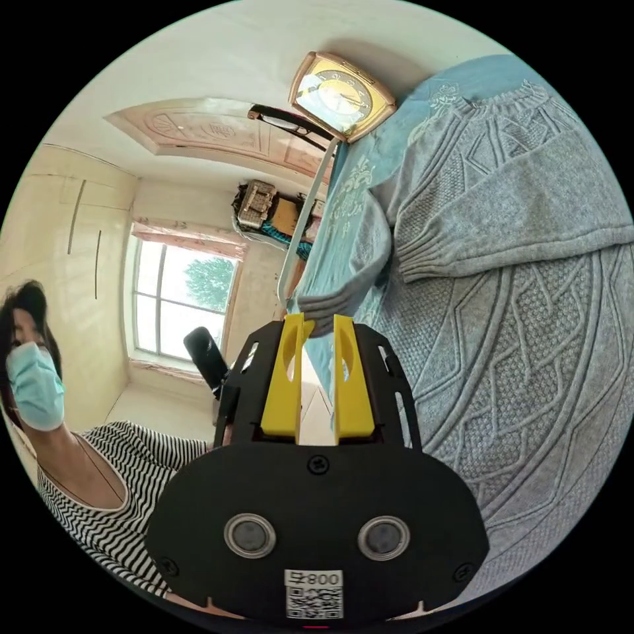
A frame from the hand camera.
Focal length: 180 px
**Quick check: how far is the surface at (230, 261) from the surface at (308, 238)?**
Approx. 147cm.

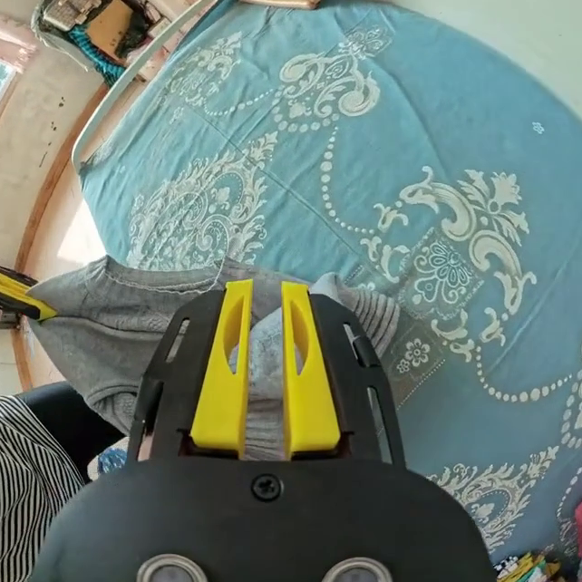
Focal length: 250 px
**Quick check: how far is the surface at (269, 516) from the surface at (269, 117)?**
Approx. 57cm.

